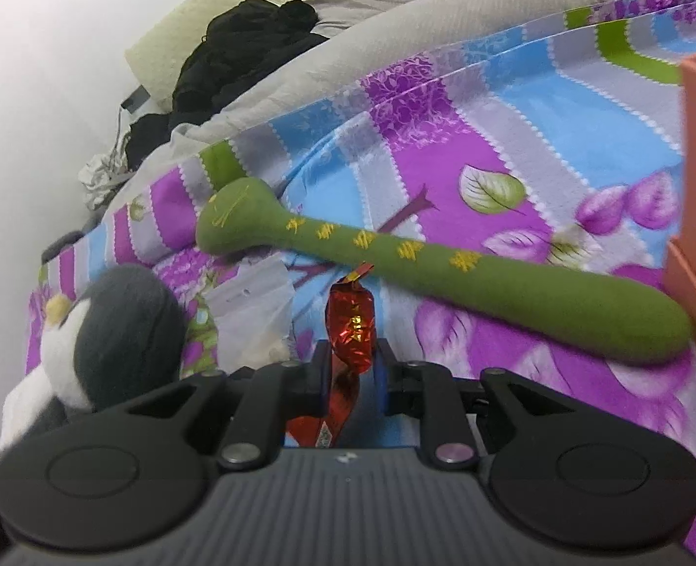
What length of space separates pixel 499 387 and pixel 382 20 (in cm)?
45.9

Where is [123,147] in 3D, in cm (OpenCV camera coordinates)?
(-106.7, -62.5, 139.8)

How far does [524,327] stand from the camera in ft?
0.540

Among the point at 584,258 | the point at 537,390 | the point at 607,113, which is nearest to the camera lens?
the point at 537,390

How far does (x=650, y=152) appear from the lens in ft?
0.565

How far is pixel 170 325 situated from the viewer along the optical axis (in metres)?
0.281

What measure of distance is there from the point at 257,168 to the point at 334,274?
0.733ft

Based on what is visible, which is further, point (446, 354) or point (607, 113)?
point (607, 113)

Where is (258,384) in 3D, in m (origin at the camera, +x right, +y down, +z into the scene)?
(-0.022, 0.025, 0.085)

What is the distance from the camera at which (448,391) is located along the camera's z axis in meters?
0.082

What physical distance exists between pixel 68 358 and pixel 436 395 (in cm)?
28.6

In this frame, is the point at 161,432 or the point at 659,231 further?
the point at 659,231

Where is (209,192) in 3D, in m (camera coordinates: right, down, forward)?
(-0.177, -0.114, 0.433)

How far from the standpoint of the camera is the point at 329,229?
262mm

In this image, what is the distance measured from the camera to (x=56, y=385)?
233mm

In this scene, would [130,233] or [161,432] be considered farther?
[130,233]

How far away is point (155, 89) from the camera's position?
56.14 inches

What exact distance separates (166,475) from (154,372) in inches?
9.83

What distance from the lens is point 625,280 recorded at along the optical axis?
0.132 m

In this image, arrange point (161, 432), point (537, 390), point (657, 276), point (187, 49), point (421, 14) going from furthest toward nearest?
point (187, 49)
point (421, 14)
point (657, 276)
point (537, 390)
point (161, 432)

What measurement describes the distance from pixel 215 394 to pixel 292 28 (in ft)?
2.775

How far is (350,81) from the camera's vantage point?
36.1cm

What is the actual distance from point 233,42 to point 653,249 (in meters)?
0.826
